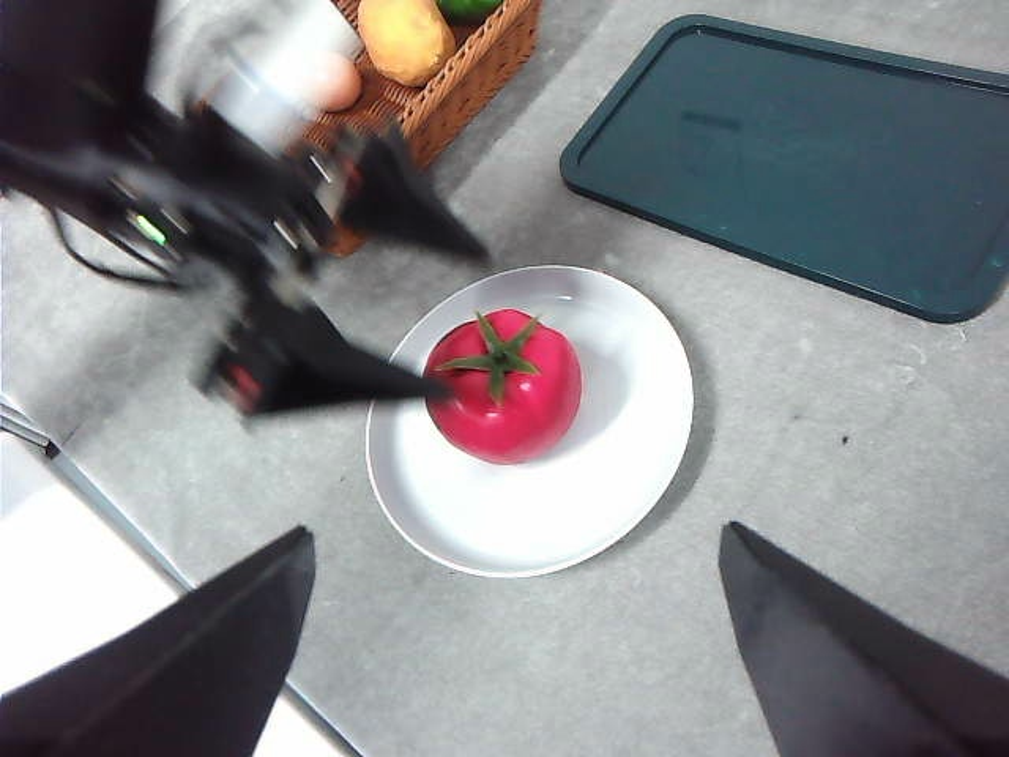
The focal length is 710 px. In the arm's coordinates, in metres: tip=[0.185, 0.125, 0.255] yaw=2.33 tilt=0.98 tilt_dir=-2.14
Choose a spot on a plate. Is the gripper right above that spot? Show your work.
Plate: pixel (607, 458)
Going straight down, the gripper lands at: (694, 722)
Error right in the picture ≈ -0.027 m
Error up in the picture ≈ 0.123 m
Picture right, in the arm's axes = (cos(yaw), sin(yaw)) = (cos(2.33), sin(2.33)) = (-0.688, 0.725)
Picture up, in the arm's axes = (-sin(yaw), cos(yaw)) = (-0.725, -0.688)
Move = error right * picture right + error up * picture up = -0.027 * (-0.688, 0.725) + 0.123 * (-0.725, -0.688) = (-0.071, -0.104) m
New position = tip + move = (0.185, 0.125) + (-0.071, -0.104) = (0.114, 0.021) m
Distance to move = sqrt((-0.071)^2 + (-0.104)^2) = 0.126 m
Lined up (within 0.02 m)? 0.126 >= 0.02, so no
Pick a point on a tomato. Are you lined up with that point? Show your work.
Tomato: pixel (505, 385)
Going straight down, the gripper lands at: (694, 722)
Error right in the picture ≈ -0.059 m
Error up in the picture ≈ 0.135 m
Picture right, in the arm's axes = (cos(yaw), sin(yaw)) = (cos(2.33), sin(2.33)) = (-0.688, 0.725)
Picture up, in the arm's axes = (-sin(yaw), cos(yaw)) = (-0.725, -0.688)
Move = error right * picture right + error up * picture up = -0.059 * (-0.688, 0.725) + 0.135 * (-0.725, -0.688) = (-0.057, -0.136) m
New position = tip + move = (0.185, 0.125) + (-0.057, -0.136) = (0.128, -0.011) m
Distance to move = sqrt((-0.057)^2 + (-0.136)^2) = 0.147 m
Lined up (within 0.02 m)? 0.147 >= 0.02, so no
